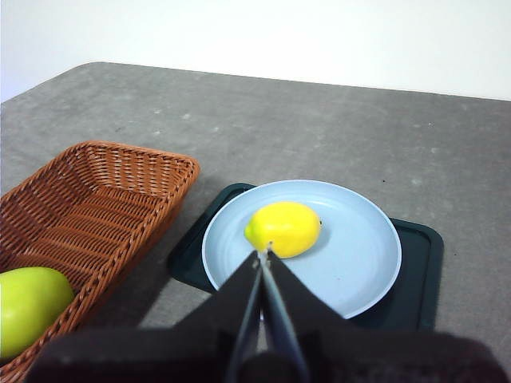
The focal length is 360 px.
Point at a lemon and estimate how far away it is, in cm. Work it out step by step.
Position in the image: (284, 229)
Opposite edges: (250, 219), (317, 238)
Size in pixels = √((317 − 250)² + (238 − 219)²) = 70 px
Physical size ≈ 6.9 cm
Depth = focal length × physical size ÷ size in pixels = 360 × 6.9 ÷ 70 = 35.5 cm
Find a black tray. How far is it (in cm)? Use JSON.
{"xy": [419, 278], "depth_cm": 34.9}
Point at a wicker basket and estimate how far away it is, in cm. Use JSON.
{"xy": [88, 200], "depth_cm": 47.7}
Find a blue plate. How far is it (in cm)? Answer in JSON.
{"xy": [360, 254], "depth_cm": 36.8}
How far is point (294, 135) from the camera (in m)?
0.583
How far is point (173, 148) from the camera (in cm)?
57.7
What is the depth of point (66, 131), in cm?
65.1
